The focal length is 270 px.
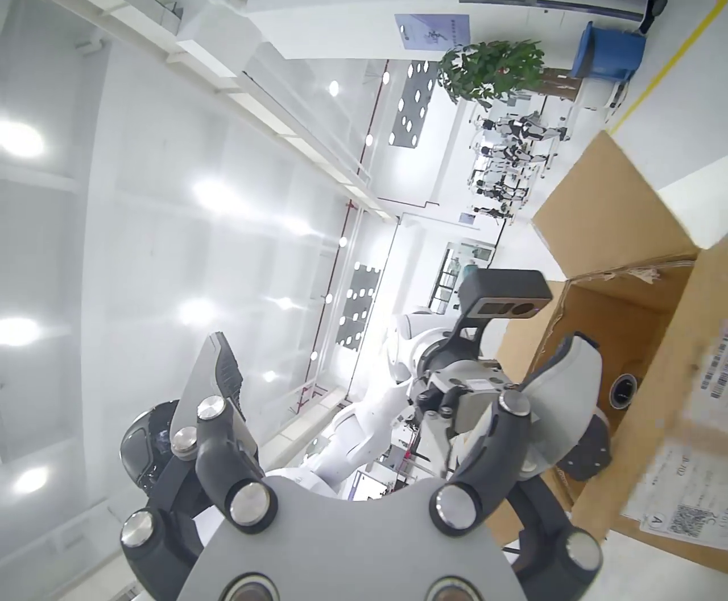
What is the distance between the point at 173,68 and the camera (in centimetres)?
263.8

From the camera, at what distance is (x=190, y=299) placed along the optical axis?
11.735 feet

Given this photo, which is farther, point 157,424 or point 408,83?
point 408,83

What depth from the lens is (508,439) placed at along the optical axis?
0.223 ft

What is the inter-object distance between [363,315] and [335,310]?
0.622 metres

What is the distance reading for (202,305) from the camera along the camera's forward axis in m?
3.730

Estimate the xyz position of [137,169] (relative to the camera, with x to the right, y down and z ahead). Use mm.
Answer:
(-2305, -1472, 2696)

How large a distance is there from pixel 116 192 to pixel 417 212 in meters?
4.411

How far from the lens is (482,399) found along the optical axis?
0.236 meters

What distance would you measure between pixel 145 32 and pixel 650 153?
4.285 metres

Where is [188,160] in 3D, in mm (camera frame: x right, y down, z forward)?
(-1989, -1744, 3062)

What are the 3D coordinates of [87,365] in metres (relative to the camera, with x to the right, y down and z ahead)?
(-2.900, 0.568, 2.825)

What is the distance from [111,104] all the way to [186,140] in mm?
743

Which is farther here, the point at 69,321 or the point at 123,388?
the point at 123,388

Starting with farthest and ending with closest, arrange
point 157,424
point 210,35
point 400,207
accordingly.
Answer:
point 400,207 → point 210,35 → point 157,424

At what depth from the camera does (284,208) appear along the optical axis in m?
4.370

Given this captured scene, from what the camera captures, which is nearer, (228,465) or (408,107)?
(228,465)

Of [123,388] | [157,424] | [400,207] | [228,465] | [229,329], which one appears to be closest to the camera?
[228,465]

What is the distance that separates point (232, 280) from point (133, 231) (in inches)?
53.25

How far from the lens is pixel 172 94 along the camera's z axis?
106.92 inches

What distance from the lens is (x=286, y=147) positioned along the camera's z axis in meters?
3.926

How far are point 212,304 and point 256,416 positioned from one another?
237.2 cm

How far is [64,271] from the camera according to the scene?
2.455 meters
